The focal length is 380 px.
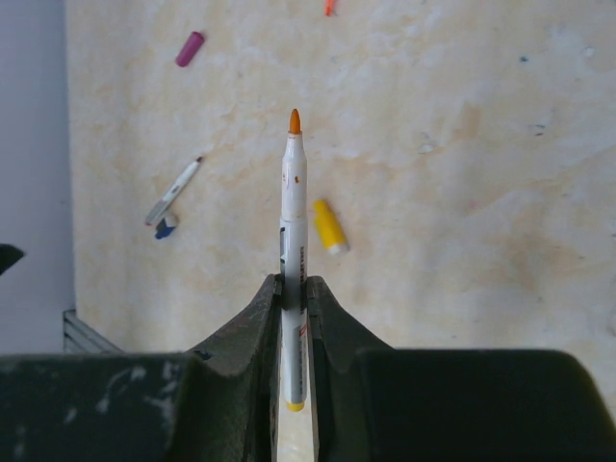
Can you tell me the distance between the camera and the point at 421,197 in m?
0.223

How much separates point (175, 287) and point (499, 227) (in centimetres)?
34.8

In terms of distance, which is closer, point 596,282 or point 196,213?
point 596,282

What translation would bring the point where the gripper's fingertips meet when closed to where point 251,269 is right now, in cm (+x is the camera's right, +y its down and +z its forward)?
(-4.6, 1.1, 18.5)

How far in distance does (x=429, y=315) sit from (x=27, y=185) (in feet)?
2.390

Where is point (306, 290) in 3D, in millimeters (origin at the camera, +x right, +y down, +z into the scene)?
(0, 21, 141)

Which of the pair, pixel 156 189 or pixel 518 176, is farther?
pixel 156 189

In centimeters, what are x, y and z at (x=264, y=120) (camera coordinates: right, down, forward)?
(-3.6, -9.4, 31.2)

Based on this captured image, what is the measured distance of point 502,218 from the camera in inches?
7.61

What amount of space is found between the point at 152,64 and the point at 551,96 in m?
0.414

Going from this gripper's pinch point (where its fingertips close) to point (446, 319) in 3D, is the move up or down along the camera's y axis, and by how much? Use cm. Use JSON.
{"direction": "down", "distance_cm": 2.9}

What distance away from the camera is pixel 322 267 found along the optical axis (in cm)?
27.8

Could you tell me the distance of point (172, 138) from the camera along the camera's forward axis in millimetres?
412

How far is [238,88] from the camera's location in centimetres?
33.2

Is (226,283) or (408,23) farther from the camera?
(226,283)

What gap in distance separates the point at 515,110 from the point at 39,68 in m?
0.779

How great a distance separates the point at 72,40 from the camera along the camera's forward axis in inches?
24.02

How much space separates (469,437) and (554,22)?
0.210 metres

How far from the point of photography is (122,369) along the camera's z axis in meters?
0.033

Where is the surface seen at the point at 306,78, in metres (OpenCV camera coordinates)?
(-0.001, -0.115, 0.278)

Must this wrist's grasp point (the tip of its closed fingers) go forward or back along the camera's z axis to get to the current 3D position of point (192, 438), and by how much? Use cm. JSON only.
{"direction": "back", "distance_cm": 11.1}

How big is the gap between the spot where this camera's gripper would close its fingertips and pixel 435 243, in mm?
106

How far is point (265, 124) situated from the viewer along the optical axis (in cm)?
31.1

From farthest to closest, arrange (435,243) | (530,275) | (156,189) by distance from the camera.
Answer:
1. (156,189)
2. (435,243)
3. (530,275)

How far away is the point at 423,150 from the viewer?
8.67 inches

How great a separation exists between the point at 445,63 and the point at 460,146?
48 mm

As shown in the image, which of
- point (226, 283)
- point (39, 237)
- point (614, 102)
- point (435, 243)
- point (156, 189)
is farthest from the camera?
point (39, 237)
